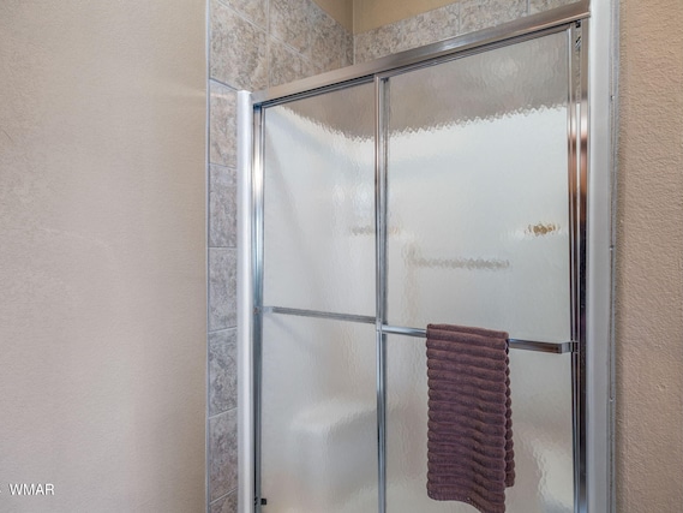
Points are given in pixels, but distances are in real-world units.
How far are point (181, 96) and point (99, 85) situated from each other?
0.25 m

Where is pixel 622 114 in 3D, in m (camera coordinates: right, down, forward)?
(0.64, -0.32, 0.96)

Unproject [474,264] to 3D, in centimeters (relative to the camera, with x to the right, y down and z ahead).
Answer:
(35, 2, 111)

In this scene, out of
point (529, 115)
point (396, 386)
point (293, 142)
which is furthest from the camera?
point (293, 142)

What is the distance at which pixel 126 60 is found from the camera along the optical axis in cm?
117

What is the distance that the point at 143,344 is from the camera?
3.99 feet

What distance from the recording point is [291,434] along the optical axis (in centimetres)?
150

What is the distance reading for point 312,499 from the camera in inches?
57.7

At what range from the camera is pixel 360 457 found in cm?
133

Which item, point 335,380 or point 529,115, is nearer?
point 529,115

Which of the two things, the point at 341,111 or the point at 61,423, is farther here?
the point at 341,111

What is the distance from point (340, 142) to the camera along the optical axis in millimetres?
1356

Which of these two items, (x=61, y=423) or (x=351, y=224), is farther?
(x=351, y=224)

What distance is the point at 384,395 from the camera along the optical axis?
1.26m

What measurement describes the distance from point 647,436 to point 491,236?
0.56 metres

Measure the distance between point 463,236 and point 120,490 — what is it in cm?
117

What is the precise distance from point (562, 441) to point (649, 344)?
298 mm

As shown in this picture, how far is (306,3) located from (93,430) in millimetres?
1822

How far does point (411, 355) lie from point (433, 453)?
26 centimetres

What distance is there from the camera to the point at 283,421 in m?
1.51

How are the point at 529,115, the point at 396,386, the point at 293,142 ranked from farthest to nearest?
1. the point at 293,142
2. the point at 396,386
3. the point at 529,115

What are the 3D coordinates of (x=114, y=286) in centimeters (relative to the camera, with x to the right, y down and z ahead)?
(-62, 8, 114)

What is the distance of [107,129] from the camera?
3.70 feet
